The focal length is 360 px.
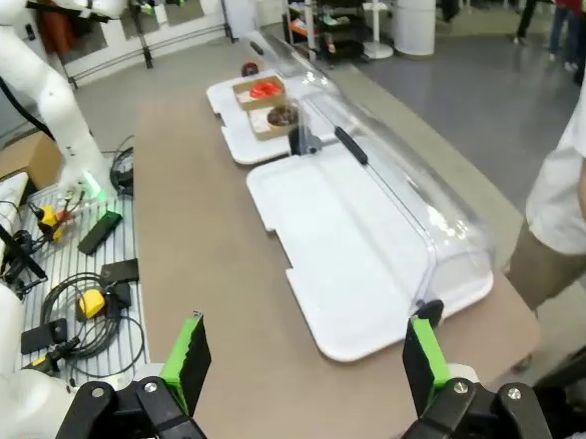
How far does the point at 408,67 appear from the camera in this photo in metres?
3.06

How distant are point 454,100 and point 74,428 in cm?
302.8

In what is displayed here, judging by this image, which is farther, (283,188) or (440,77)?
(440,77)

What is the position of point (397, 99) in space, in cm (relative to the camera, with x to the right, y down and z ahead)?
(81.1, -93.4, 265.6)

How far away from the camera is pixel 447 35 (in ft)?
12.02

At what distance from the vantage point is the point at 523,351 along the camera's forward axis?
0.46 meters

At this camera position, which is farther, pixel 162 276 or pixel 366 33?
pixel 366 33

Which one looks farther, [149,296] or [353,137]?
[149,296]

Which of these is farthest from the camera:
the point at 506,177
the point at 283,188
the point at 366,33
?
the point at 366,33

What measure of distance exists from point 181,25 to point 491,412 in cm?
450.6

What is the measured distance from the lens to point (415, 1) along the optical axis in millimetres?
2929

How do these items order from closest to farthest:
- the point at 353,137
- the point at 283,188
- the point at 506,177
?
the point at 353,137 < the point at 283,188 < the point at 506,177

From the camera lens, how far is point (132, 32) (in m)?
3.49

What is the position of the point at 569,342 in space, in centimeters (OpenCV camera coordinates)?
(123.6, 54.4, 122.2)

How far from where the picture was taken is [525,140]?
2.20 metres

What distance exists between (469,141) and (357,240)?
199.2 centimetres

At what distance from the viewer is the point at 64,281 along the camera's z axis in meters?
0.79

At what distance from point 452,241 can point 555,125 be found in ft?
9.18

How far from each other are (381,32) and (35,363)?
411.5 cm

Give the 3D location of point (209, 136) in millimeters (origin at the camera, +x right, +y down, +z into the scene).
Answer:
(-220, -221, 934)

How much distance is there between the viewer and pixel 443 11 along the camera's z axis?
3.83 metres

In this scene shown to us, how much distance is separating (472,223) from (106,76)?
14.435 feet

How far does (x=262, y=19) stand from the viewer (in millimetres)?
4004
